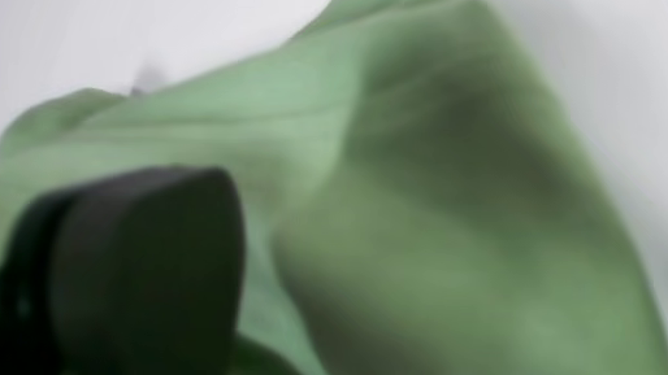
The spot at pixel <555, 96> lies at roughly 15.6 cm from the camera.
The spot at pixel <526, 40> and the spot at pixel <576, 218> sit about 4.5 cm from each other.
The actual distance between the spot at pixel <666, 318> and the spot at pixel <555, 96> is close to 5.5 cm.
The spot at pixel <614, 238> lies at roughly 14.0 cm from the camera.
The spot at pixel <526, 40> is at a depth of 16.4 cm.
